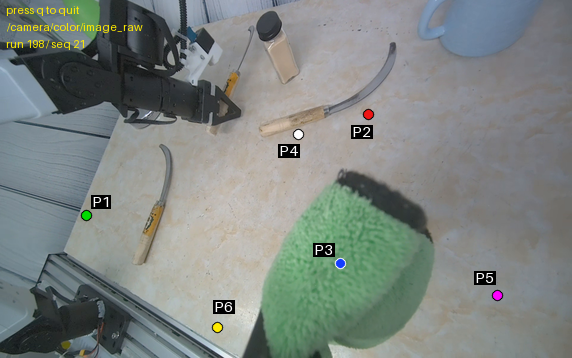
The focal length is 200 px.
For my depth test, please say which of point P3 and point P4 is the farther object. point P4
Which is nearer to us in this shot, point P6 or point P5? point P5
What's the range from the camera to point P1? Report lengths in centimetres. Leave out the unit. 58.1
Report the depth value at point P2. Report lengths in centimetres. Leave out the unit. 33.5
